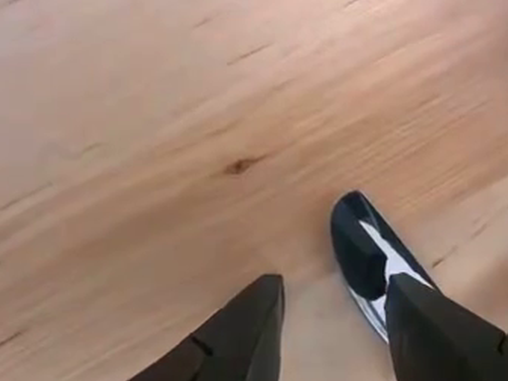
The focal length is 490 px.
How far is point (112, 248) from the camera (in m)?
0.104
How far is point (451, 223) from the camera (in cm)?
12.7
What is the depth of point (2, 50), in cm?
8.7
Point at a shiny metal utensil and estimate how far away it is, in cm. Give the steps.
Location: (371, 253)
Edges: (347, 283), (400, 240)
Apparent size = sqrt((400 - 347)^2 + (283 - 240)^2) = 68 px
True size ≈ 1.6 cm
Distance from the camera = focal length * true size / apparent size = 490 * 1.6 / 68 = 11.5 cm
